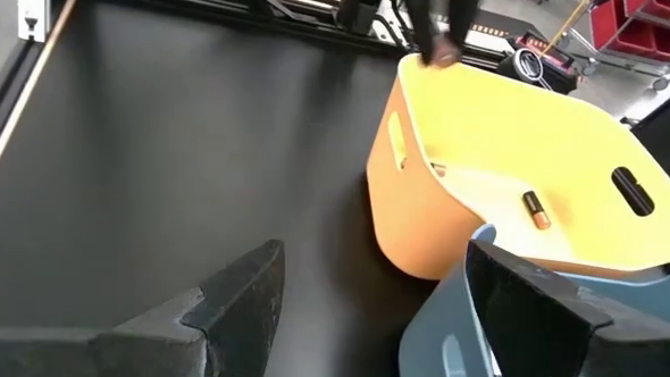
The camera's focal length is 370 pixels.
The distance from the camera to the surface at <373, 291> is 307 mm.
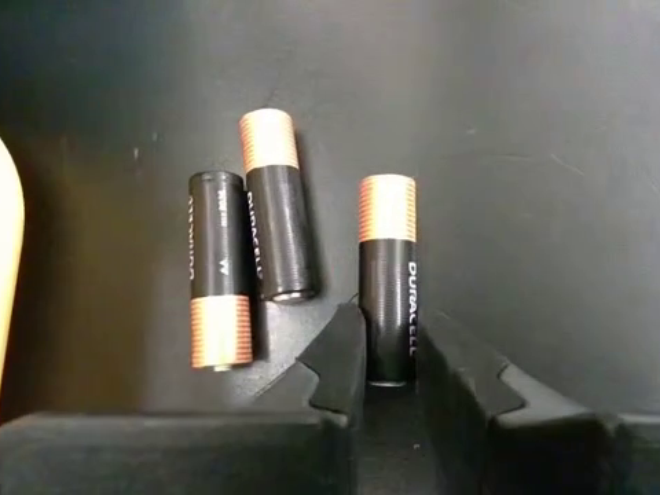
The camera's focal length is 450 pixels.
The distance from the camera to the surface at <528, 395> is 62 mm.
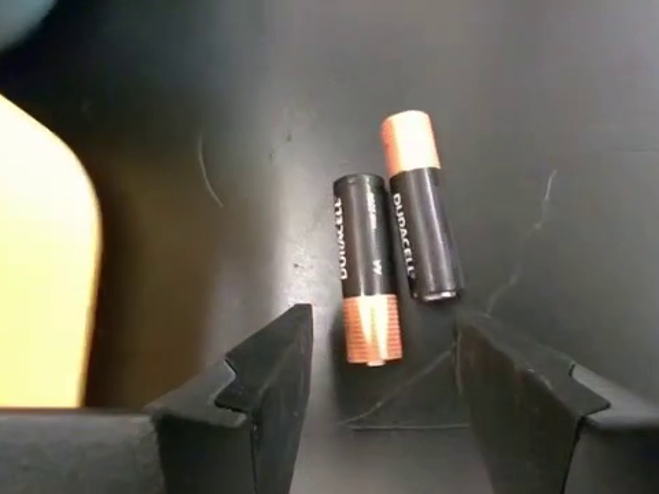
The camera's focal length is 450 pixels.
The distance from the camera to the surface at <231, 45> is 155 mm.
